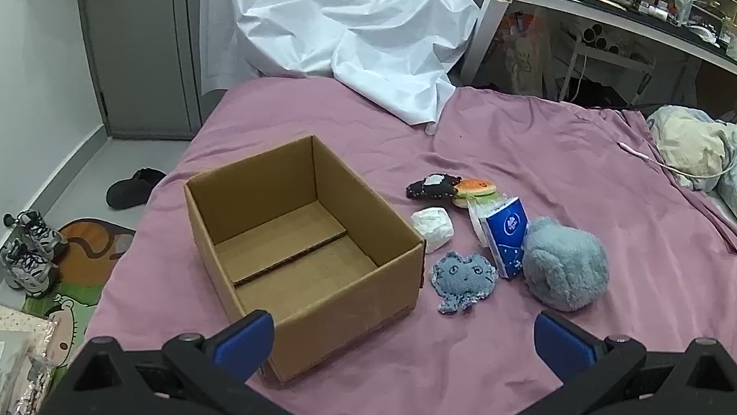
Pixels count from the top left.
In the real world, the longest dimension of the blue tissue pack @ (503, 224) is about 72 mm.
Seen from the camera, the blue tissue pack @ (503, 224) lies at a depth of 399 mm.
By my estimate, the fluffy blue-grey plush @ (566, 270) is 340 mm from the camera.
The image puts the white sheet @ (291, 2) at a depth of 757 mm.
